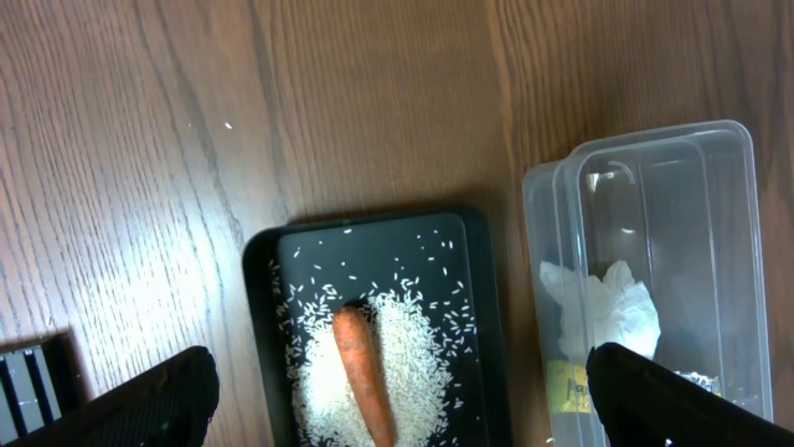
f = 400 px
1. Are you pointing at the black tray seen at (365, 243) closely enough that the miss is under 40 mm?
No
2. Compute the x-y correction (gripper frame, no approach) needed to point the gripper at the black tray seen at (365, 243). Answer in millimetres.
28 mm left / 91 mm down
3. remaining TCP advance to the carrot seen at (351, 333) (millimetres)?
About 177 mm
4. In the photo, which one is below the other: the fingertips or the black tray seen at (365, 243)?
The fingertips
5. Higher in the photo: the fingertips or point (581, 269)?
Point (581, 269)
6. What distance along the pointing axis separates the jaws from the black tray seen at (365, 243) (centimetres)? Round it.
About 22 cm
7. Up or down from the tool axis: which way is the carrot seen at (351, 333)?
Down
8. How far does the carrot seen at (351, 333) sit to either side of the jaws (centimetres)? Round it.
4 cm left
